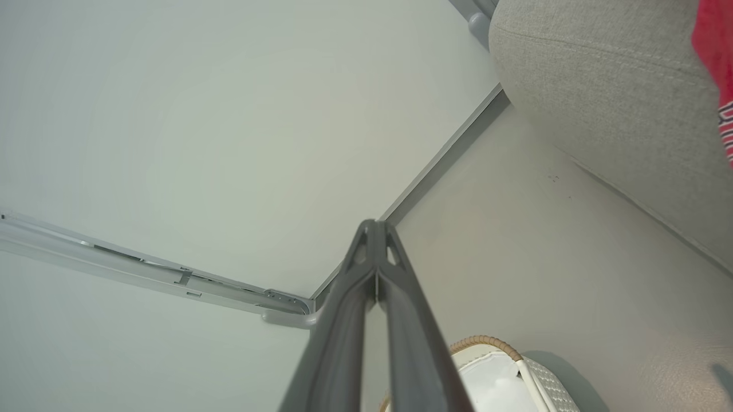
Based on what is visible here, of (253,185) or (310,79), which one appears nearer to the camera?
(310,79)

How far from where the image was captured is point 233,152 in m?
0.663

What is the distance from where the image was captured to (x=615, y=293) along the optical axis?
39.1cm

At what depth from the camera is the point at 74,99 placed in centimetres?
53.6

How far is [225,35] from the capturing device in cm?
52.7

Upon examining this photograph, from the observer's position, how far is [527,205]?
559 mm

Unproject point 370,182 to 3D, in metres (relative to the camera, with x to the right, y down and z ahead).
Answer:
(0.014, -0.061, 0.773)

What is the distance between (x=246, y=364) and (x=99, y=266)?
0.436 metres

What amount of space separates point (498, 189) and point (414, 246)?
0.273 m

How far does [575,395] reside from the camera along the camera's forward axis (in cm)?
37.9

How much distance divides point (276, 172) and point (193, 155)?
0.190m

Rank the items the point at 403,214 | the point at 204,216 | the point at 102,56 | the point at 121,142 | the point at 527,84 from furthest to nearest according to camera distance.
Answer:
the point at 403,214 > the point at 204,216 > the point at 121,142 > the point at 102,56 > the point at 527,84

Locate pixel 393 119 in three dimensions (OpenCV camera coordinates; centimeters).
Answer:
(6.8, -20.6, 67.7)

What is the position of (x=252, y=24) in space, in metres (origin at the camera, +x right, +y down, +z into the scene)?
(-0.212, -0.343, 0.523)

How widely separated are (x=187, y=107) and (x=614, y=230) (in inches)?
32.11

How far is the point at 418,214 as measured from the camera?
32.79 inches

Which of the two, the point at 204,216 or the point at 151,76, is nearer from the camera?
the point at 151,76

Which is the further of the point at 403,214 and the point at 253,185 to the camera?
the point at 403,214

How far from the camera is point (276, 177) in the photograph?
2.359ft

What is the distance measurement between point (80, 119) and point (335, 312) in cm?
79.2

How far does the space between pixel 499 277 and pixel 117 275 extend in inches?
35.09

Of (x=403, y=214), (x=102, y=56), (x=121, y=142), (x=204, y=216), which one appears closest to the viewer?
(x=102, y=56)

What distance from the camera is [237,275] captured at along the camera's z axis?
0.903 m
